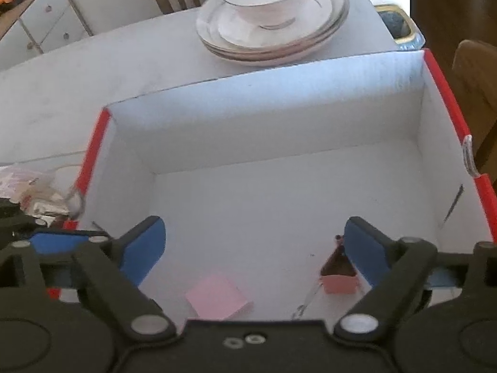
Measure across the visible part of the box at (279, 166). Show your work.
Actual size: about 17.7 cm
Edge pixels: (258, 71), (308, 293)
Size in the image = sqrt((308 - 258)^2 + (293 - 71)^2) = 228 px
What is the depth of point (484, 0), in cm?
159.0
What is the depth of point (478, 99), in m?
0.372
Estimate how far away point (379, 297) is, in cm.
6.3
